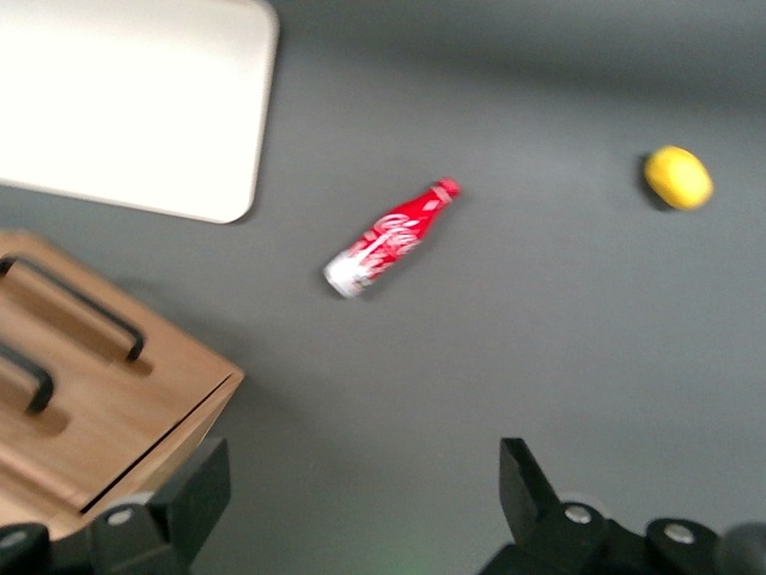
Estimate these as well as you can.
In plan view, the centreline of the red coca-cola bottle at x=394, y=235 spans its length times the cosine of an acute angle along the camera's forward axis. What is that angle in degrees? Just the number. 48
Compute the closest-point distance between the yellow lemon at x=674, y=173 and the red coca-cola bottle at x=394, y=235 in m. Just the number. 0.236
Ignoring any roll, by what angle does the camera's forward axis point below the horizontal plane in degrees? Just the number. 81
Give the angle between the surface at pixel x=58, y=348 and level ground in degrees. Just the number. 86
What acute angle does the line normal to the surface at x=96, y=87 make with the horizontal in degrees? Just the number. 89
